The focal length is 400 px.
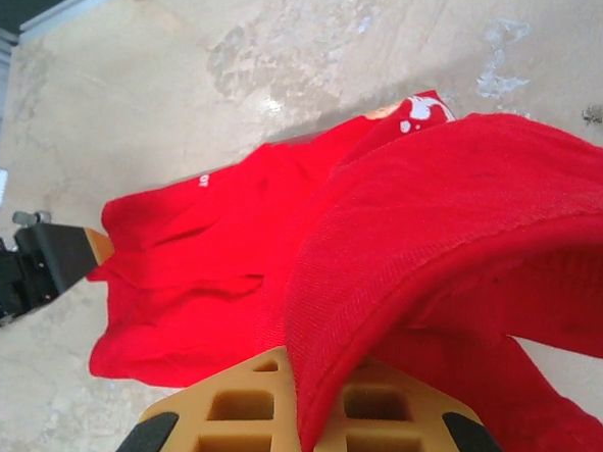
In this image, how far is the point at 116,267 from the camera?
0.430 m

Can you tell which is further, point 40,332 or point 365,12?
point 40,332

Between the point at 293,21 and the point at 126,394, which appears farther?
the point at 126,394

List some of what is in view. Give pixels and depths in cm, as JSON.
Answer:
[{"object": "t-shirt", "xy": [189, 255], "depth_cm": 37.7}]

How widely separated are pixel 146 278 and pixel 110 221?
91 mm

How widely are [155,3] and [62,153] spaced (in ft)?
0.775

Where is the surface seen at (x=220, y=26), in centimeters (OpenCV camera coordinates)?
(-8.6, -21.2, 42.3)

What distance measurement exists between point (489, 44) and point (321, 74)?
0.445 ft

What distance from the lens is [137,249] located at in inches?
16.57

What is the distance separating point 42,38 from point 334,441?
2.526 ft

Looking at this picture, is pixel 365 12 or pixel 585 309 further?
pixel 365 12

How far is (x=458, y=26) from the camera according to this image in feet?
0.966

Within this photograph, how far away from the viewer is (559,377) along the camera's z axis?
23.8cm

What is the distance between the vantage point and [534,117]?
0.262 meters

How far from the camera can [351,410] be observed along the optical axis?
73 millimetres

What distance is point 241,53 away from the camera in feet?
1.324

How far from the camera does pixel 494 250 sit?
0.060 metres

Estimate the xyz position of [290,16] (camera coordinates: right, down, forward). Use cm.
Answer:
(-1.1, -19.8, 37.7)
